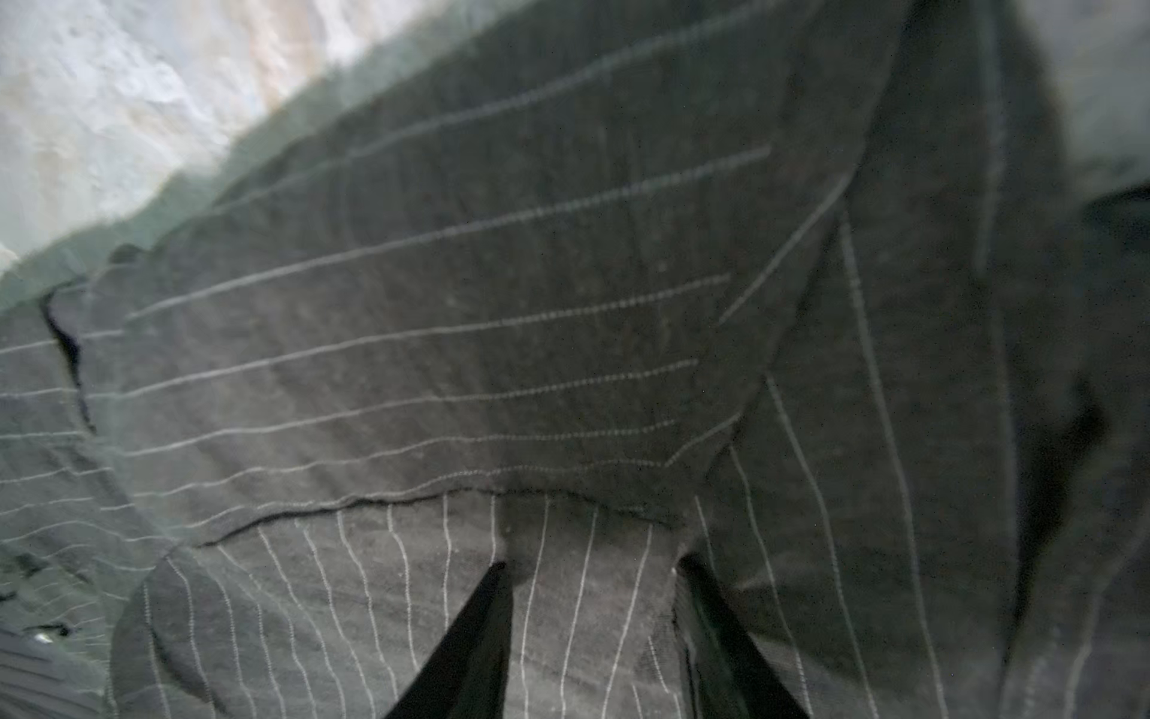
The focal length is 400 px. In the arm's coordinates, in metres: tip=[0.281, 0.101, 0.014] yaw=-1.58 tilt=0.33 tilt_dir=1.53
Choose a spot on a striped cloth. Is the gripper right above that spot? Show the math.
Striped cloth: at (436, 312)
Going straight down, the gripper lands at: (583, 584)
Gap right in the image ≈ -0.029 m
Gap up in the image ≈ 0.061 m
Image right, in the arm's axes = (cos(yaw), sin(yaw)) = (cos(-1.58), sin(-1.58)) = (-0.009, -1.000)
Image up, in the arm's axes = (-sin(yaw), cos(yaw)) = (1.000, -0.009)
Move = gap right × image right + gap up × image up = -0.029 × (-0.009, -1.000) + 0.061 × (1.000, -0.009) = (0.061, 0.028) m
Goal = tip + move = (0.281, 0.101) + (0.061, 0.028) = (0.342, 0.129) m
Distance to move = √(0.061² + 0.028²) = 0.067 m
Lined up (within 0.02 m)? 0.067 ≥ 0.02, so no
